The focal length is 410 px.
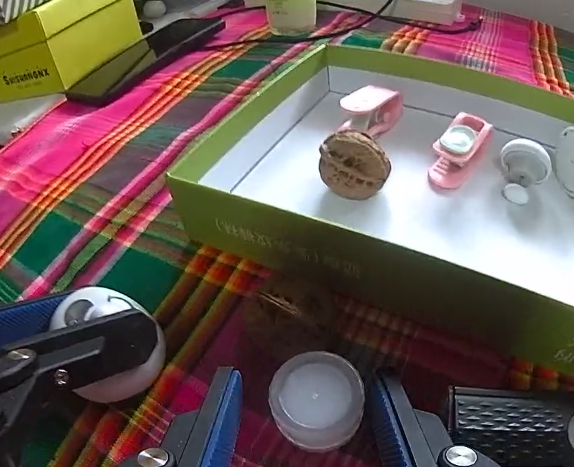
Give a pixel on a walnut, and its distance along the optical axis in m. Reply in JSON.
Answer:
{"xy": [289, 306], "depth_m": 0.122}

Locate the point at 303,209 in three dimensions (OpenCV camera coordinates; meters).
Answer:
(0.007, -0.011, 0.183)

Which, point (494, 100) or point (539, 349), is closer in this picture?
point (539, 349)

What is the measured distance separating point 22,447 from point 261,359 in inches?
3.35

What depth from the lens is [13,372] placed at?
8.0 centimetres

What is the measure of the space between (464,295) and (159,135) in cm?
21.2

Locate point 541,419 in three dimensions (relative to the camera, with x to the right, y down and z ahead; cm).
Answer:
(6.8, 4.8, 8.7)

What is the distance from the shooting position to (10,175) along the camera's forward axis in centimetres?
25.9

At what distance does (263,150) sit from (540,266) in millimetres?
144

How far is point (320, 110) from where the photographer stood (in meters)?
0.243

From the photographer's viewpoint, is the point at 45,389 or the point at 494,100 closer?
the point at 45,389

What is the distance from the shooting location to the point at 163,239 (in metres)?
0.183

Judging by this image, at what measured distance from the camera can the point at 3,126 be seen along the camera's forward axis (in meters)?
0.350

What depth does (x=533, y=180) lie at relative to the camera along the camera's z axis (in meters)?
0.168

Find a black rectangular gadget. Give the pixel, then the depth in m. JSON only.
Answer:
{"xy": [545, 426], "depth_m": 0.084}

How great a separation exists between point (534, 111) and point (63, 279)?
0.261 meters

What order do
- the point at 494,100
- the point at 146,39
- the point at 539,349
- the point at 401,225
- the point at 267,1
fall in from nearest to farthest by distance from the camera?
the point at 539,349 < the point at 401,225 < the point at 494,100 < the point at 267,1 < the point at 146,39

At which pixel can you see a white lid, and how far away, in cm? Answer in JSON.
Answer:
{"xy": [317, 407], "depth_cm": 10.6}

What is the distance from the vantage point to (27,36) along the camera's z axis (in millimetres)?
319

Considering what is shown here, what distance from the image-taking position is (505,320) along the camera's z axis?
0.365 feet
